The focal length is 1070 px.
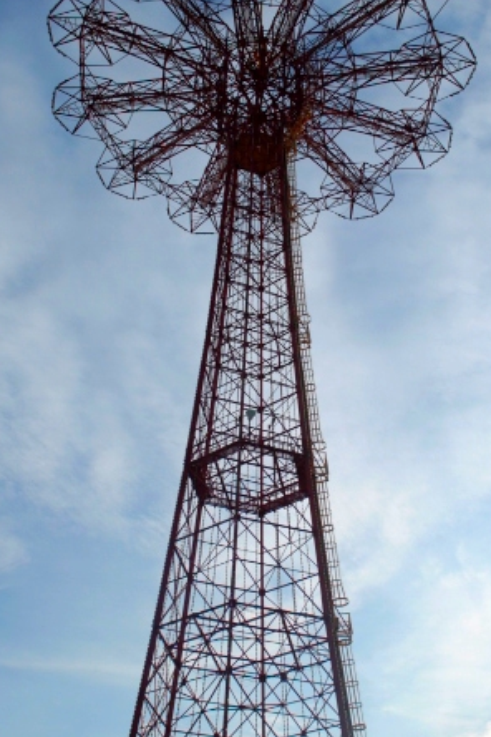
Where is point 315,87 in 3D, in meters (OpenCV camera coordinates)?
(2.95, -11.74, 45.25)

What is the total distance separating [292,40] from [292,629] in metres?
24.2

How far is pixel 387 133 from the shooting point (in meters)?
46.9

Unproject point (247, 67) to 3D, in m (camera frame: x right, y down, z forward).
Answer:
(0.11, -12.69, 45.73)

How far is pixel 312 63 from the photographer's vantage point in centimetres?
4519

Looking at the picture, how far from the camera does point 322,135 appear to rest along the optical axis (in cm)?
4743

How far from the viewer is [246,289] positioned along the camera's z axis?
4763cm

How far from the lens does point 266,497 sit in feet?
141

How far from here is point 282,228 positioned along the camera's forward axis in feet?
157

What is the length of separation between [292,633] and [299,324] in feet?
45.9

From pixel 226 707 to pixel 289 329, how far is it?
17033 millimetres

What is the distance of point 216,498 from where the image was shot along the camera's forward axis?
42465mm

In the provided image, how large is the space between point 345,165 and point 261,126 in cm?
440

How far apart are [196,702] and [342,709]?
5.30 metres

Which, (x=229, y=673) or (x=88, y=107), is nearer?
(x=229, y=673)

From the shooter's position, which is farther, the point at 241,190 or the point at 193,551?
the point at 241,190

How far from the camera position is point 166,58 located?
1741 inches

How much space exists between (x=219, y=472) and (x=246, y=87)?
16.5 m

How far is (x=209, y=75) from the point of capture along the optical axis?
45.3 meters

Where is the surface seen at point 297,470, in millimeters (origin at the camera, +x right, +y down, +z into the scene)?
(2117, 4136, 43183)
